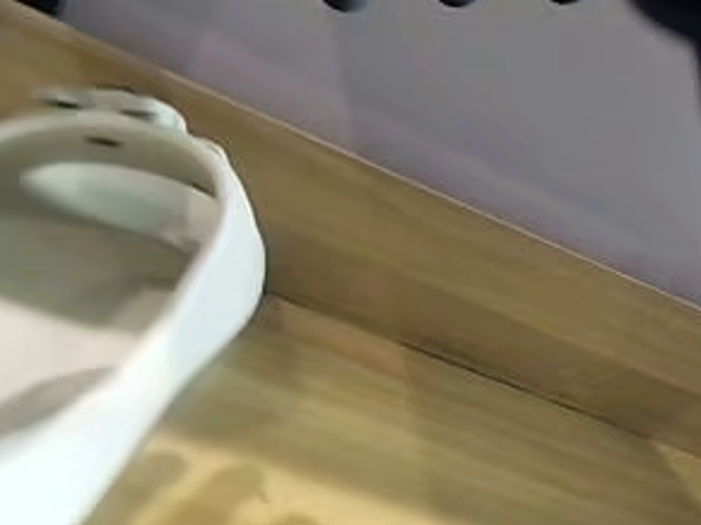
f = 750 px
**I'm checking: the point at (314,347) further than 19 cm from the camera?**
Yes

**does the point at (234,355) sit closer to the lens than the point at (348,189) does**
Yes

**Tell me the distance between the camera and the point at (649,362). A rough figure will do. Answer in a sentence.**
Along the camera's viewing axis, the point at (649,362) is 43 cm out.

